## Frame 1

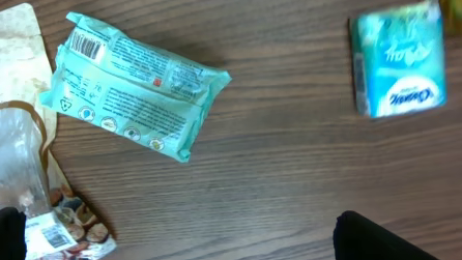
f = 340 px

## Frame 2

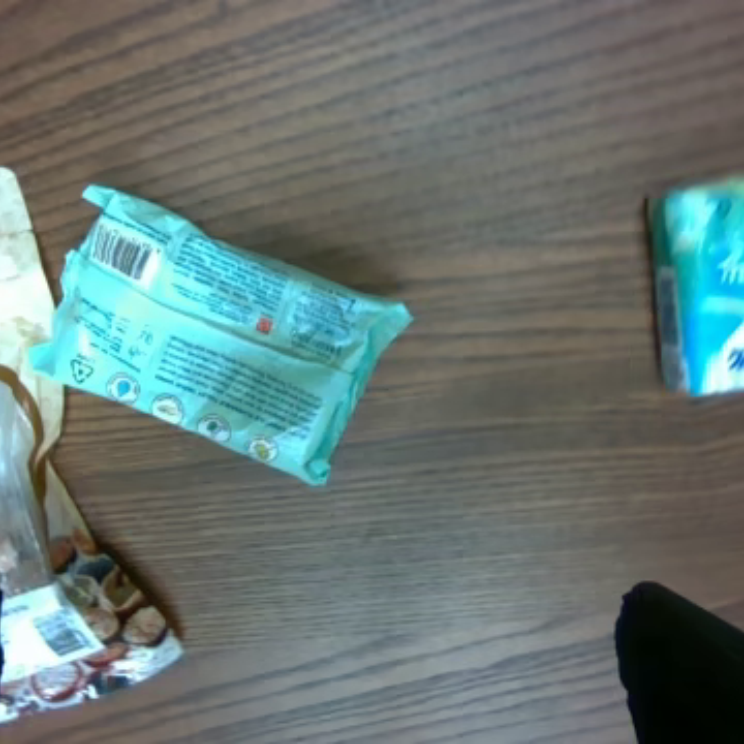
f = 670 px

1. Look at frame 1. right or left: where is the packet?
left
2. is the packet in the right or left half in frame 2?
left
